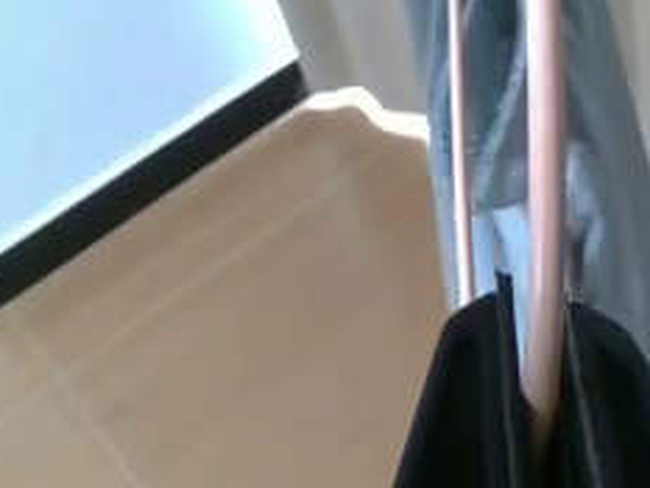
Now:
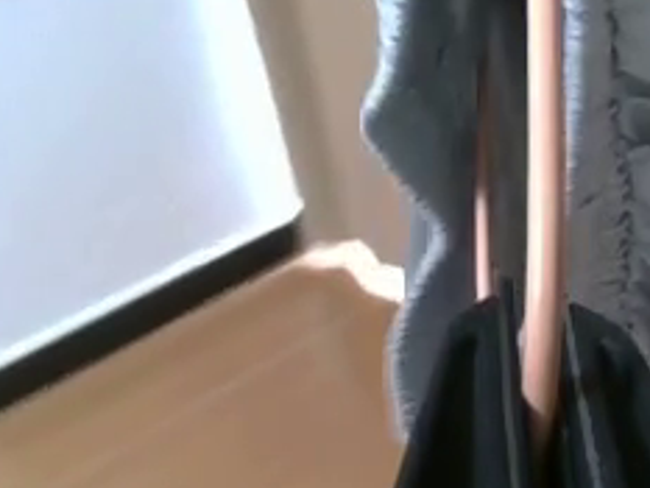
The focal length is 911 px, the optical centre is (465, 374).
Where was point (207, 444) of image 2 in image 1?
[234, 305]
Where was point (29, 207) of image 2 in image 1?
[17, 74]
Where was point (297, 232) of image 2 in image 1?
[298, 78]
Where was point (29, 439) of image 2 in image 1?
[55, 314]
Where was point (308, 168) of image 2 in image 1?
[303, 4]
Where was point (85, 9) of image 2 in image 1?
out of view
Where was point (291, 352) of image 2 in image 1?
[307, 204]
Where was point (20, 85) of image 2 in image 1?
out of view
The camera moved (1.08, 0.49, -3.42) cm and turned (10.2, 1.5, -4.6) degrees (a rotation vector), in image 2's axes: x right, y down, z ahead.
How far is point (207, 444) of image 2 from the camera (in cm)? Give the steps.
In image 1: (234, 305)
Lens distortion: small
Without the rotation = (234, 305) rotated by (-10.2, -1.5, 4.6) degrees = (208, 448)
Parallax in y = 448 − 444 = 4 px, too small to triangulate
Depth ≈ 167.3 cm
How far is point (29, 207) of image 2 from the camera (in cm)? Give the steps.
In image 1: (17, 74)
Lens distortion: small
Without the rotation = (17, 74) rotated by (-10.2, -1.5, 4.6) degrees = (26, 209)
Parallax in x = 26 − 29 = -3 px, too small to triangulate
Depth ≈ 169.7 cm
